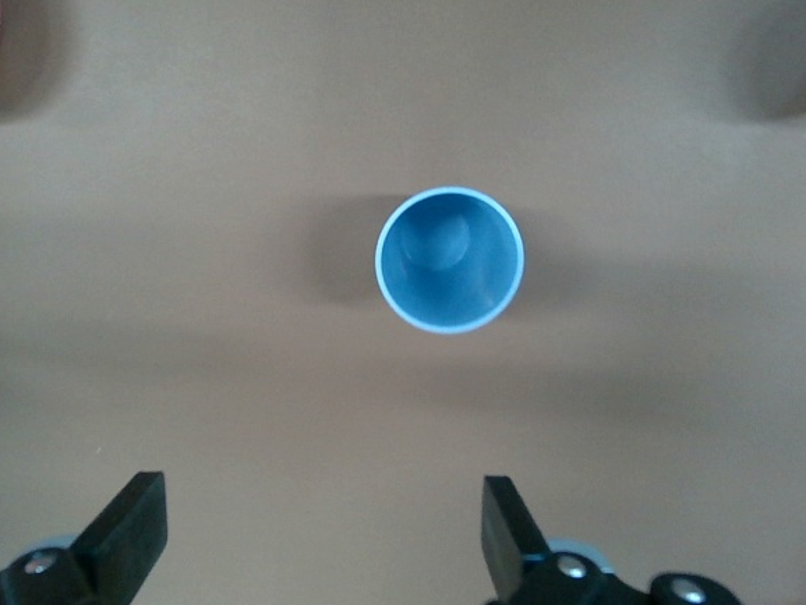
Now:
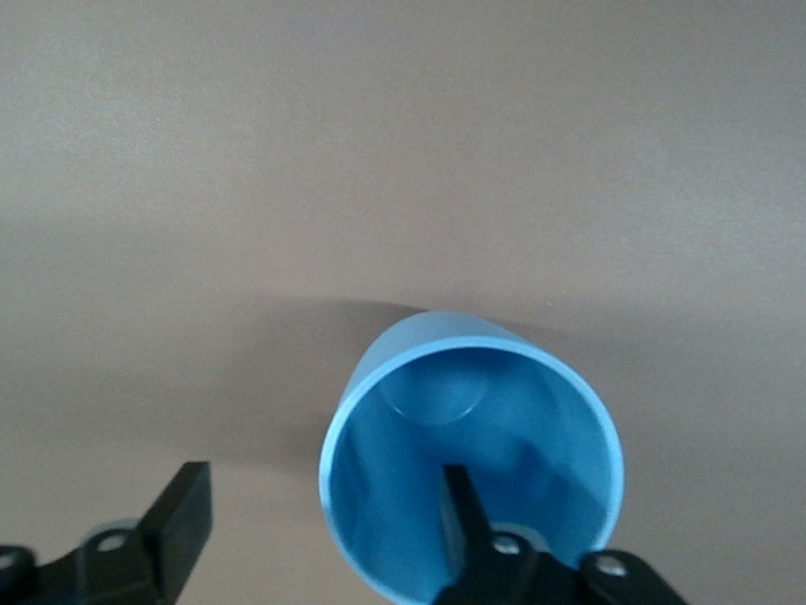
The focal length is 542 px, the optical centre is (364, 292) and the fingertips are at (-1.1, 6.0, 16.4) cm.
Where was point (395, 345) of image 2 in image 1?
[406, 199]
